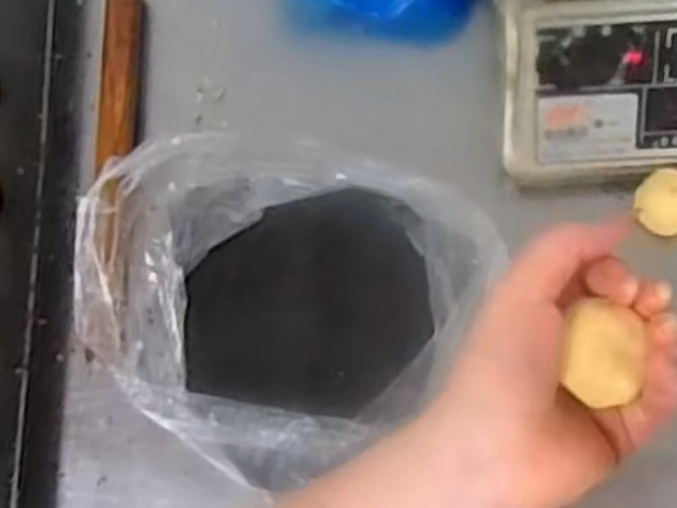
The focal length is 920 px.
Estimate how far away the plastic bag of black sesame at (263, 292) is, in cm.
59.3
